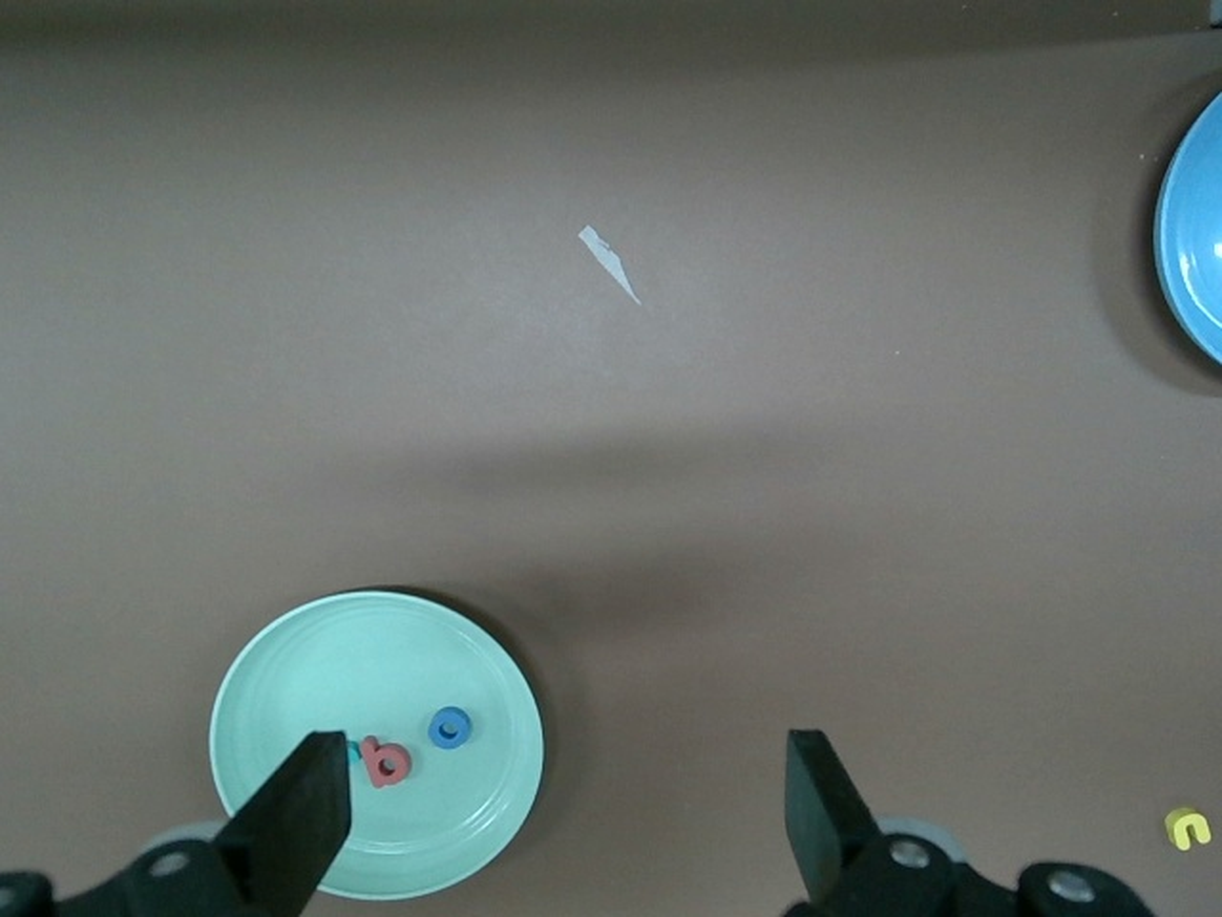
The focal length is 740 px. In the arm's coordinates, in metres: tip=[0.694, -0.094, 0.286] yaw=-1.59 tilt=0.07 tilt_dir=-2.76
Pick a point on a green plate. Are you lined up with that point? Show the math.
Green plate: pixel (289, 650)
Going straight down, the gripper lands at: (586, 495)
Offset right in the picture ~ -0.183 m
Offset up in the picture ~ -0.089 m
Picture right, in the arm's axes = (cos(yaw), sin(yaw)) = (cos(-1.59), sin(-1.59)) = (-0.019, -1.000)
Picture up, in the arm's axes = (-sin(yaw), cos(yaw)) = (1.000, -0.019)
Move = offset right * picture right + offset up * picture up = -0.183 * (-0.019, -1.000) + (-0.089) * (1.000, -0.019) = (-0.086, 0.185) m
Goal = tip + move = (0.694, -0.094) + (-0.086, 0.185) = (0.608, 0.091) m
Length of the move = sqrt((-0.086)**2 + 0.185**2) = 0.204 m
Lined up (within 0.02 m)? 0.204 >= 0.02, so no
